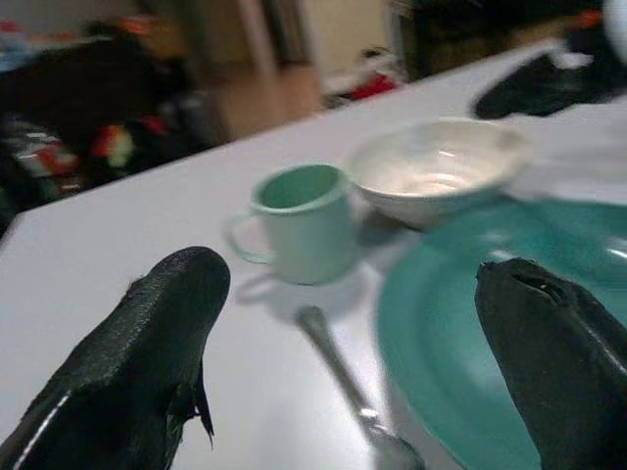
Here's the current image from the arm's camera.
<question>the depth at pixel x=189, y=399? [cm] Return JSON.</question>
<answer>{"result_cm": 7.6}</answer>
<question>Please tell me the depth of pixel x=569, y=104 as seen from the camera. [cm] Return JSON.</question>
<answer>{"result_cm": 27.6}</answer>
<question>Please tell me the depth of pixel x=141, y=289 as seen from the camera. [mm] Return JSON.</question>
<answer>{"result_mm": 73}</answer>
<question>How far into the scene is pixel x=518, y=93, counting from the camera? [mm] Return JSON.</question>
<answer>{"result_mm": 292}</answer>
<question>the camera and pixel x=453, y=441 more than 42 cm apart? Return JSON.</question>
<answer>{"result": false}</answer>
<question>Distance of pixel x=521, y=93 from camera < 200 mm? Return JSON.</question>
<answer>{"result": false}</answer>
